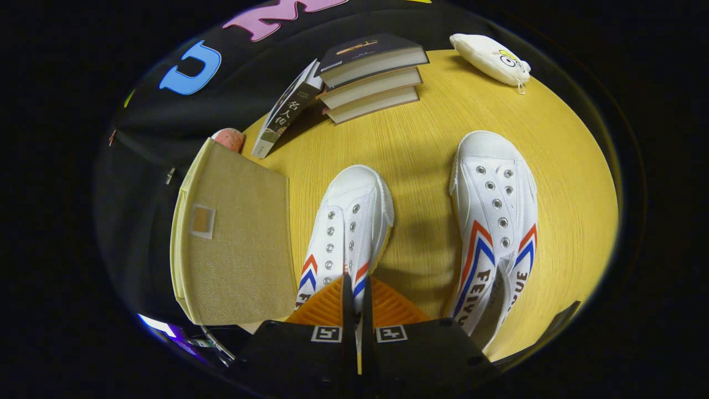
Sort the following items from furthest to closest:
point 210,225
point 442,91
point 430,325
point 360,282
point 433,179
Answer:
1. point 442,91
2. point 433,179
3. point 210,225
4. point 360,282
5. point 430,325

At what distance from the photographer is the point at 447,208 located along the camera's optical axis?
188 millimetres

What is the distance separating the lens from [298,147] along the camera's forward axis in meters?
0.353

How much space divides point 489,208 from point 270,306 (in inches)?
10.73

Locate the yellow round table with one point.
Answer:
(421, 138)

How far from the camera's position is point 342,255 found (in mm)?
156

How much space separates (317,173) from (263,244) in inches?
6.19

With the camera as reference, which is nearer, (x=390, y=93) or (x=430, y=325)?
(x=430, y=325)

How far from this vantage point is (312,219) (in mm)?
270

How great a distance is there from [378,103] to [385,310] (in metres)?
0.324

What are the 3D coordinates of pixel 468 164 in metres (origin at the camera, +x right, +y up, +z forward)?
(0.100, 0.043, 0.140)

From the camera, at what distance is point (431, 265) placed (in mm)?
178

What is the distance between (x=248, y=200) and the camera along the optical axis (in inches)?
8.59

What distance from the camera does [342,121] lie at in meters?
0.307

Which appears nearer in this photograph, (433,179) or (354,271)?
(354,271)

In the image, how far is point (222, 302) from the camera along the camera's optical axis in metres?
0.123

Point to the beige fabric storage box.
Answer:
(232, 244)

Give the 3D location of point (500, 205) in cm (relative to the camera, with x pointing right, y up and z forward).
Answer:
(11.7, 0.1, 11.7)

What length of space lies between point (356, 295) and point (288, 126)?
18.13 inches

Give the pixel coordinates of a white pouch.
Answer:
[489, 58]
